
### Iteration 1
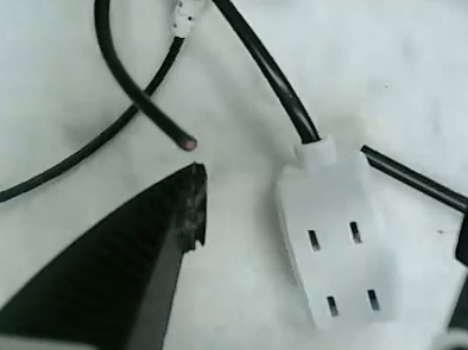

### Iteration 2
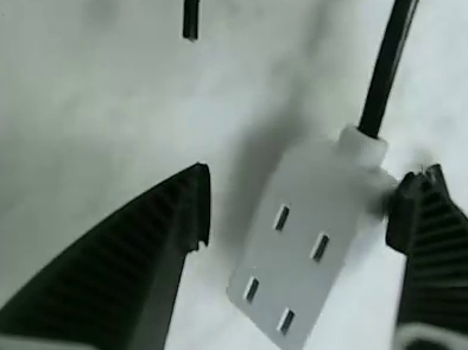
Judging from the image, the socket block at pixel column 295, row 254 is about 6.3 cm long.
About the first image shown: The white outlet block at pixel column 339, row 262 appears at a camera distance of 16.4 cm.
